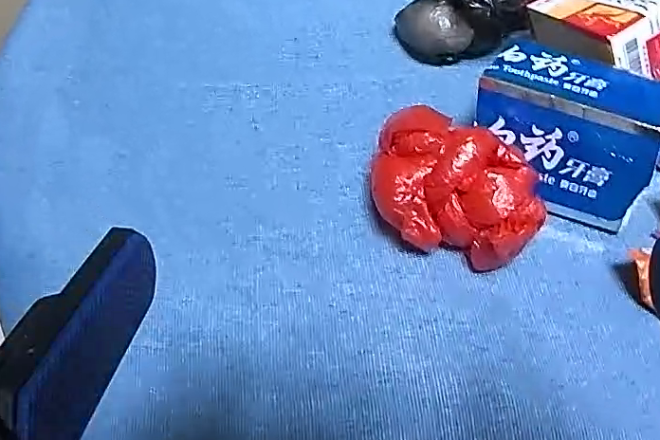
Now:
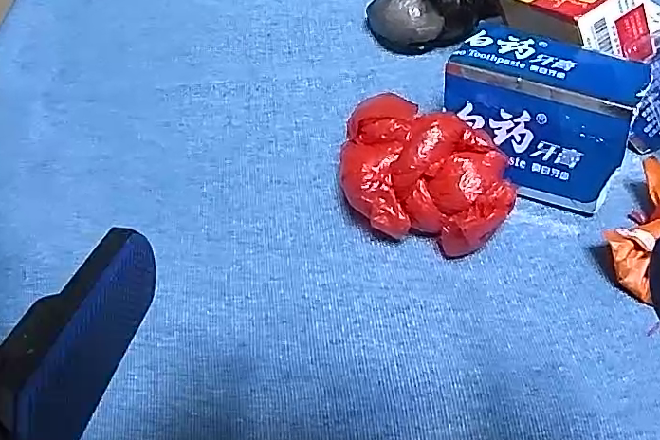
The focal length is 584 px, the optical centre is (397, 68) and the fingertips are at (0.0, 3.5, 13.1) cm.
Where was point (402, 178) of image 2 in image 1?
[435, 191]
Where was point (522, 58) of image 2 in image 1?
[555, 75]
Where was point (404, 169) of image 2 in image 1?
[437, 182]
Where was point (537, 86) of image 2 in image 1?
[569, 104]
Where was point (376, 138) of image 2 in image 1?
[410, 151]
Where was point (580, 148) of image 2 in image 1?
[610, 167]
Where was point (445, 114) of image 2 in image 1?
[477, 128]
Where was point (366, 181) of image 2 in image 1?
[399, 193]
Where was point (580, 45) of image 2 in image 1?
[611, 63]
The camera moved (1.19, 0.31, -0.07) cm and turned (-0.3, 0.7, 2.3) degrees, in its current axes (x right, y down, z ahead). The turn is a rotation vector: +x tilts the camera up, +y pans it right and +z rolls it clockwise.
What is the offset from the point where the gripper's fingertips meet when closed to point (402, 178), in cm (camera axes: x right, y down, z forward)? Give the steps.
In image 1: (435, 191)
Lens distortion: small
Without the rotation = (435, 191) rotated by (0.3, -0.7, -2.3) degrees = (433, 186)
Disparity in x = 433 - 402 = 31 px
Pixels from centre = 433 - 397 = 36 px
Depth = (focal length * move right - pixels from centre * move ahead) / disparity = (584 * 1.19 - 36 * (-0.07)) / 31 = (694.96 - (-2.52)) / 31 = 697.48 / 31 = 22.5 cm
Right of the camera = (x - centre x) * depth / focal length = (402 - 397) * 22.5 / 584 = 0.2 cm
Down from the camera = (y - centre y) * depth / focal length = (178 - 68) * 22.5 / 584 = 4.2 cm
Offset = (right, down, depth) - fingertips = (0.2, 4.2, 22.5) - (0.0, 3.5, 13.1) = (0.2, 0.7, 9.4) cm
Between the fingers? no
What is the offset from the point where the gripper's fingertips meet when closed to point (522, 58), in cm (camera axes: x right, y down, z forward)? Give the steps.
In image 1: (555, 75)
Lens distortion: too large to triangulate
Depth: about 26.2 cm
Right of the camera = (x - centre x) * depth / focal length = (522 - 397) * 26.2 / 584 = 5.6 cm
Down from the camera = (y - centre y) * depth / focal length = (58 - 68) * 26.2 / 584 = -0.4 cm
Offset = (right, down, depth) - fingertips = (5.6, -0.4, 26.2) - (0.0, 3.5, 13.1) = (5.6, -3.9, 13.1) cm
Between the fingers? no
